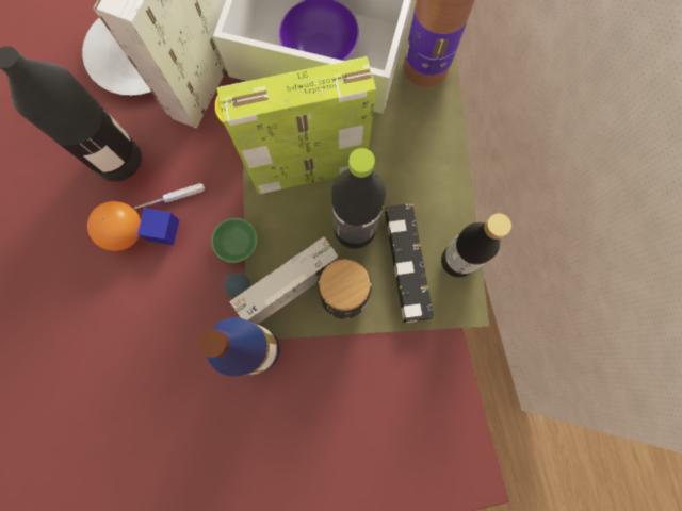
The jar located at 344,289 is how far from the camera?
approximately 72 centimetres

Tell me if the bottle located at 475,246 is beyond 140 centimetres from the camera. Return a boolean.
false

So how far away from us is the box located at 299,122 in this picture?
approximately 67 centimetres

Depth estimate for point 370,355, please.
approximately 84 centimetres

